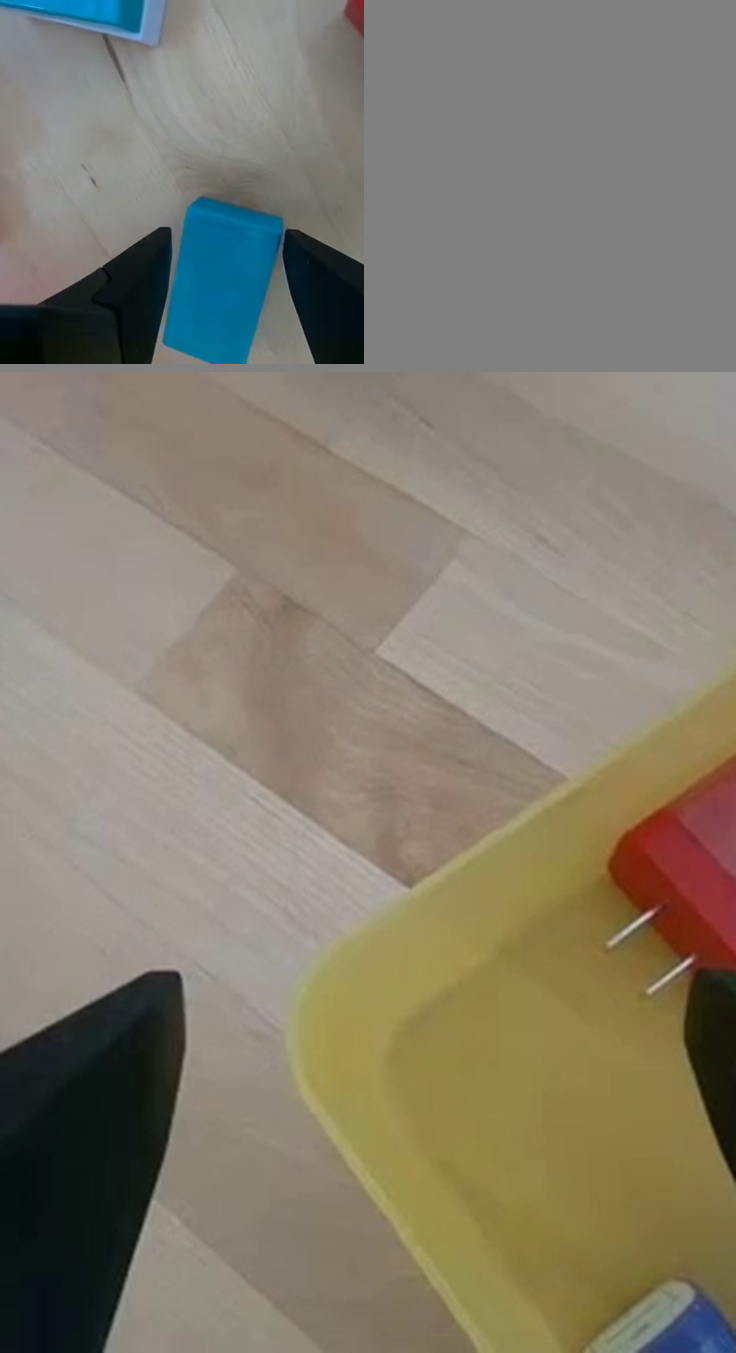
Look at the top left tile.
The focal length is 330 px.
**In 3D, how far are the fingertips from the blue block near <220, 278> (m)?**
about 0.014 m

